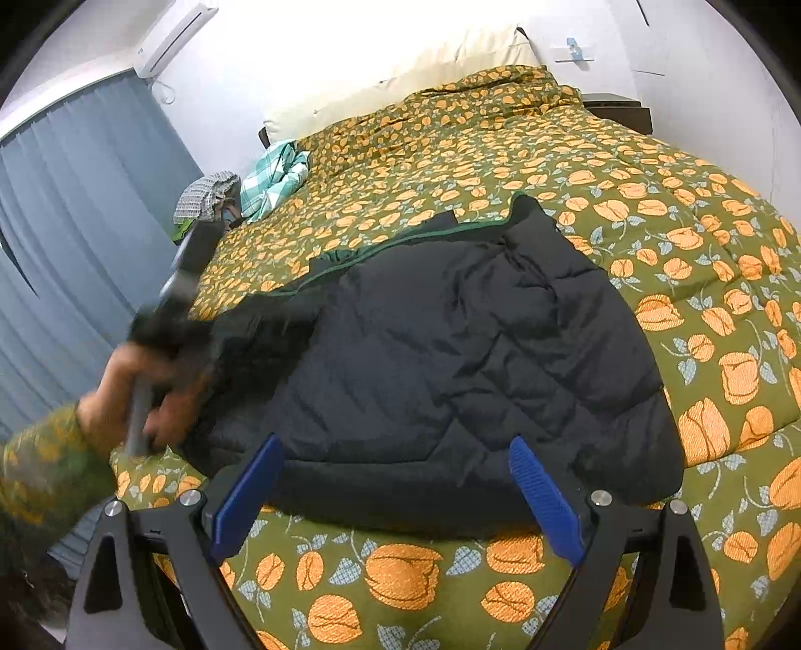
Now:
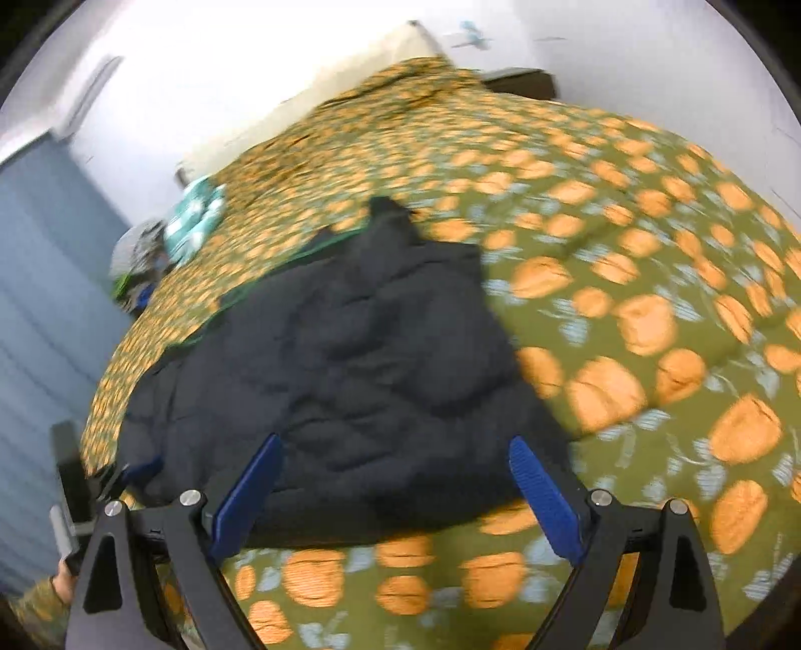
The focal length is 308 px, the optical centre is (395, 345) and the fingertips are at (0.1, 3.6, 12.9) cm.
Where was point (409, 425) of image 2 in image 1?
[570, 415]
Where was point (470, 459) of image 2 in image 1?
[619, 459]
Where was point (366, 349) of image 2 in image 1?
[541, 334]
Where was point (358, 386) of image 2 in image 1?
[528, 368]
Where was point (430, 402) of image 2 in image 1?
[592, 398]
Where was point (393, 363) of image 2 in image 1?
[562, 354]
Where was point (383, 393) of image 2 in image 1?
[549, 381]
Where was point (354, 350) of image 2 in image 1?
[530, 332]
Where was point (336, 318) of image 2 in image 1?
[513, 298]
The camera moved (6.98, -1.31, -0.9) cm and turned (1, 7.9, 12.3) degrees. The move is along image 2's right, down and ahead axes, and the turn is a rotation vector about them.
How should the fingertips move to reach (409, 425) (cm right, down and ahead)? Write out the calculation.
In image 1: (570, 415)
Lens distortion: too large to triangulate
Depth ≈ 17.0 cm
Right of the camera = (x - centre x) × depth / focal length = (409 - 395) × 17.0 / 308 = 0.8 cm
Down from the camera = (y - centre y) × depth / focal length = (425 - 345) × 17.0 / 308 = 4.4 cm
From the fingertips = (right, down, depth) - fingertips = (0.8, 4.4, 17.0) - (0.1, 3.6, 12.9) = (0.7, 0.8, 4.1) cm
Between the fingers? no
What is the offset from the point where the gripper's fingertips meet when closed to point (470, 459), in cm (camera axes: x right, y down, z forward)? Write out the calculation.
In image 1: (619, 459)
Lens distortion: too large to triangulate
Depth ≈ 14.4 cm
Right of the camera ≈ 3.8 cm
Down from the camera ≈ 5.8 cm
From the fingertips = (right, down, depth) - fingertips = (3.8, 5.8, 14.4) - (0.1, 3.6, 12.9) = (3.7, 2.2, 1.5) cm
Between the fingers? no
